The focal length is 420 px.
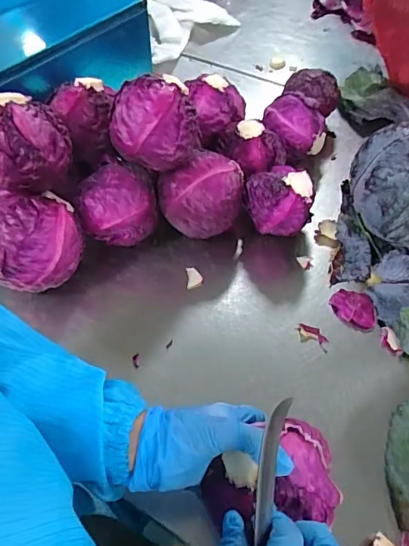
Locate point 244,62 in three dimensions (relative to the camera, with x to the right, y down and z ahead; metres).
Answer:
(0.091, -0.472, 0.957)

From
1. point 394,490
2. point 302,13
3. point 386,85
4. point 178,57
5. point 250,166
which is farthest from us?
point 302,13

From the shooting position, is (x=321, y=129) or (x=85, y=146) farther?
(x=321, y=129)

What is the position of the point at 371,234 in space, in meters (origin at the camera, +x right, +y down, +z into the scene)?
(0.239, -0.055, 0.599)

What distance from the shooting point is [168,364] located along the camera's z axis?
503mm

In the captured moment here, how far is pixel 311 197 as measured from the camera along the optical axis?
1.832 ft

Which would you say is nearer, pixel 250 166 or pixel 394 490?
pixel 394 490

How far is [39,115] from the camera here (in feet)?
1.59

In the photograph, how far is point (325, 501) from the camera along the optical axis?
31.8 centimetres

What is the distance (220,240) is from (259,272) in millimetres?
82

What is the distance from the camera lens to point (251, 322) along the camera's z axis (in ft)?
1.77

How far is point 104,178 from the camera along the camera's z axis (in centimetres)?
54.8

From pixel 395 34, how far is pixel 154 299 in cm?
65.3

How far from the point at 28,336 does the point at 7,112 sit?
25.3cm

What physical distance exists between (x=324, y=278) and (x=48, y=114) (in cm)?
40.3

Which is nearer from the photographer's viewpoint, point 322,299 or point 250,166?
point 322,299

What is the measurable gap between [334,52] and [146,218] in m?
0.72

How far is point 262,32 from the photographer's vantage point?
1048 mm

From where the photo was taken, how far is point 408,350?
0.50 meters

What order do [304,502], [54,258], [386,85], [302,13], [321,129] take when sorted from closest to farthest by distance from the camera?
[304,502] < [54,258] < [321,129] < [386,85] < [302,13]

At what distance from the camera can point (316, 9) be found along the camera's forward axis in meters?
1.12

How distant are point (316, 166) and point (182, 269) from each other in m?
0.33

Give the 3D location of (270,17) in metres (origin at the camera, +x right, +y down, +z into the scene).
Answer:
(0.177, -0.684, 1.142)
